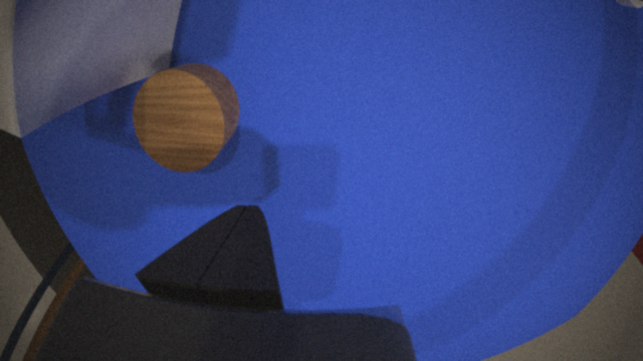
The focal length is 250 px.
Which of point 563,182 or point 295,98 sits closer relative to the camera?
point 295,98

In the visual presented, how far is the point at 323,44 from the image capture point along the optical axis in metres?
0.102

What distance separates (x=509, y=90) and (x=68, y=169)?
0.313 meters

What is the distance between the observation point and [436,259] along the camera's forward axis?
18.0 centimetres

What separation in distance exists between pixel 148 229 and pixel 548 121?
298mm

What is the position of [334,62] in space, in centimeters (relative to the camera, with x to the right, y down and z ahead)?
(0.6, -5.4, 10.7)

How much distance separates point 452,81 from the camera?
4.35 inches

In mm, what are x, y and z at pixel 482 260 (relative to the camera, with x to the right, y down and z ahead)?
(145, 72, 187)

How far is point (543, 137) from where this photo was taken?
0.412 feet

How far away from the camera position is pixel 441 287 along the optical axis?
0.204m

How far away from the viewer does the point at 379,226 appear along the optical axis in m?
0.159

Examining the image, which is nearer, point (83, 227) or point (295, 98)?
point (295, 98)

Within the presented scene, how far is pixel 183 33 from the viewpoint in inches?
3.73

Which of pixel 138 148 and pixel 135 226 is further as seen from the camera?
pixel 135 226

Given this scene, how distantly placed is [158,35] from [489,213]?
0.227 m

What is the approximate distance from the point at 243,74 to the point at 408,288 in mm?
206

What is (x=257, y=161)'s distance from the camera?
0.435 ft
